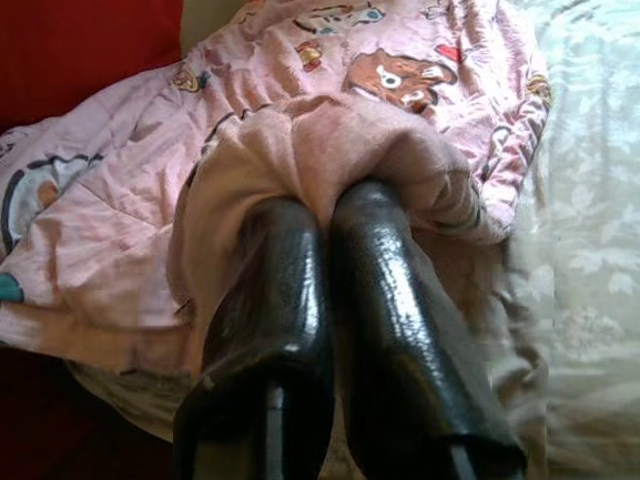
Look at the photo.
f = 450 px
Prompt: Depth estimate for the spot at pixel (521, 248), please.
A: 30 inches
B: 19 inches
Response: B: 19 inches

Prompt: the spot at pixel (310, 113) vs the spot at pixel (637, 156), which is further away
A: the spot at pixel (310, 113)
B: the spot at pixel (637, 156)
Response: B: the spot at pixel (637, 156)

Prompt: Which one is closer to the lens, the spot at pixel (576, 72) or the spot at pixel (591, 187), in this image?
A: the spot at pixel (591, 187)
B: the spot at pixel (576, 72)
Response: A: the spot at pixel (591, 187)

